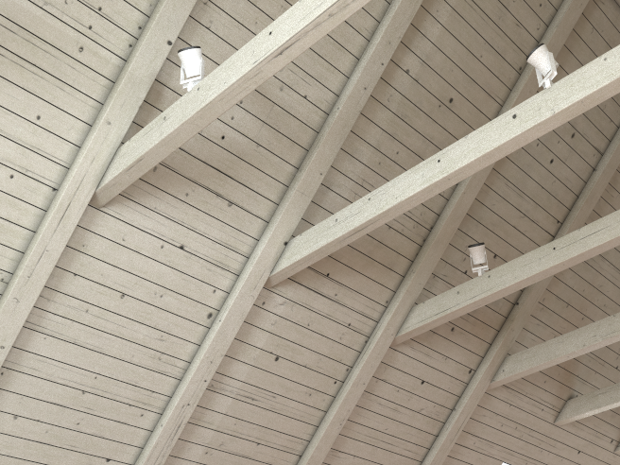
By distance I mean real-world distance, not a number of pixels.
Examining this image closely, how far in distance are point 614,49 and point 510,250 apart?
1302mm

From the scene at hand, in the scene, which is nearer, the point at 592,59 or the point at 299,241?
the point at 299,241

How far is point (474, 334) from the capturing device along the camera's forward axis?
10.4 feet

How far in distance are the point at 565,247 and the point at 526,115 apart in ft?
2.11

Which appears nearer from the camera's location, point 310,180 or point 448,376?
point 310,180

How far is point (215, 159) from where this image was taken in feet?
7.85

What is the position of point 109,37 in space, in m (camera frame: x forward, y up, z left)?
(2.15, 0.47, 0.49)

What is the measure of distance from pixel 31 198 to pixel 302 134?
0.79 metres

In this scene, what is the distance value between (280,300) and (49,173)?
0.82m

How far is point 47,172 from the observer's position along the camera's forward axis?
2169 millimetres

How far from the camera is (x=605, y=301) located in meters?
3.56

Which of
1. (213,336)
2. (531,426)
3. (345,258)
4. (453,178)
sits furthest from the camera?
(531,426)

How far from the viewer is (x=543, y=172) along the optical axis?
3.10m

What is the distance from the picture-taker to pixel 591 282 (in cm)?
347

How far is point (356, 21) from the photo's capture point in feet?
8.19

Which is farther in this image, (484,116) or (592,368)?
(592,368)

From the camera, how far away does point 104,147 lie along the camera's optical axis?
2.18 metres

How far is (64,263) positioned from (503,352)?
1.77m

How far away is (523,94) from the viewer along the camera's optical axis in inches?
113

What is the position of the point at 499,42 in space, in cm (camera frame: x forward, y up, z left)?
(280, 62, -63)

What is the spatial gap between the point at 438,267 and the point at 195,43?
1200 millimetres

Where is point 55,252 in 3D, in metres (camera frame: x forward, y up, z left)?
(2.19, -0.06, 0.65)

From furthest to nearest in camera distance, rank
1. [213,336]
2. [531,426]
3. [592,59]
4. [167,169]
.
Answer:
[531,426] > [592,59] > [213,336] > [167,169]
